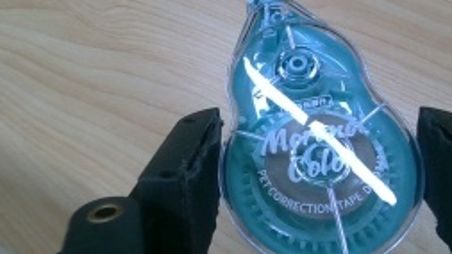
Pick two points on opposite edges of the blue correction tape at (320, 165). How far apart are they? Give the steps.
Physical size ≈ 4.0 cm
Edge pixels: (221, 184), (369, 84)
Apparent size = √((369 − 221)² + (184 − 84)²) = 179 px
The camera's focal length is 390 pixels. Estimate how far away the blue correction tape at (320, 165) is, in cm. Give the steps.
Depth = focal length × physical size / apparent size = 390 × 4.0 / 179 = 8.7 cm
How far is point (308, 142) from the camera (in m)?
0.082
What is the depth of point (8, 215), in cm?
20.9
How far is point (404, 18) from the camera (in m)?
0.249
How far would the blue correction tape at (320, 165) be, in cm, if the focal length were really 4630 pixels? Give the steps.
Depth = focal length × physical size / apparent size = 4630 × 4.0 / 179 = 103.5 cm
